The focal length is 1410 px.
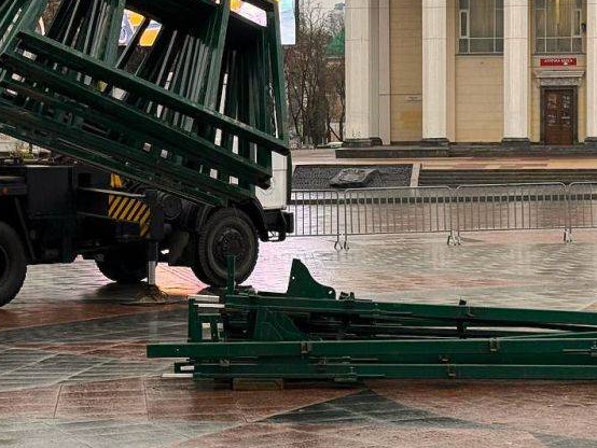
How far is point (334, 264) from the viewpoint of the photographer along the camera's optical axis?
21.9 meters

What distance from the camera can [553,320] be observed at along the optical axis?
11017mm

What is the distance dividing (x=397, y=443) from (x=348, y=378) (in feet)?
5.42

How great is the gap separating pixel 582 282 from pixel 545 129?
46.4 m

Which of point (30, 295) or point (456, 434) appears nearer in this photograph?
point (456, 434)

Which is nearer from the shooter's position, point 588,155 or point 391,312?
point 391,312

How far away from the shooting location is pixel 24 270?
1608 centimetres

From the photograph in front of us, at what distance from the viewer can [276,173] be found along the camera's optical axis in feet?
69.7

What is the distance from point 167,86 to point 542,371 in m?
6.42

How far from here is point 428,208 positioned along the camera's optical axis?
93.1ft

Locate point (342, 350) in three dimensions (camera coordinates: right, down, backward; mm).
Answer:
(311, 899, -10066)

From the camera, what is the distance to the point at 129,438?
866 cm

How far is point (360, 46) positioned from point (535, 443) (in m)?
53.9

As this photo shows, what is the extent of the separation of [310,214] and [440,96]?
33997 millimetres

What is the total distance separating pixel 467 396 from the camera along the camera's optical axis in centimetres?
985

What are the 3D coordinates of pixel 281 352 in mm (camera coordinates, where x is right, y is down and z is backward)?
(-117, 902, -9941)

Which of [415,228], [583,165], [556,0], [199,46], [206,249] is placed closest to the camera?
[199,46]

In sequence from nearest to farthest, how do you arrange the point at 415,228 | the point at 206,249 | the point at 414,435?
1. the point at 414,435
2. the point at 206,249
3. the point at 415,228

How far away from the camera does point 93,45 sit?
48.0 feet

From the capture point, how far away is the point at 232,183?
14.7m

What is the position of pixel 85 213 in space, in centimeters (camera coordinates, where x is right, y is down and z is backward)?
(-248, -12, -1649)

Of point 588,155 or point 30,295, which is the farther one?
point 588,155

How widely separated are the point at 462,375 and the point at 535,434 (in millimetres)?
1512
